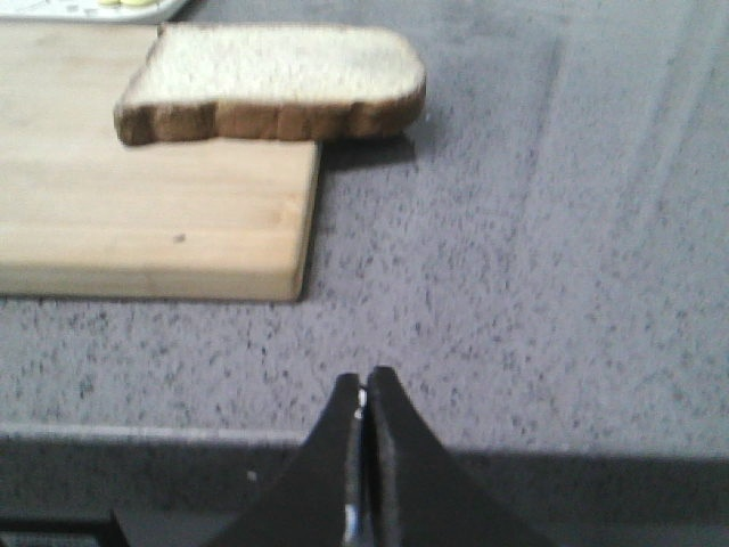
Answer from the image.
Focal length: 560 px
The end effector points straight at the cutting board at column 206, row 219 after shifting 2 inches left and 1 inch up.
Looking down the gripper's axis, the fingertips are behind the cutting board by 4 inches.
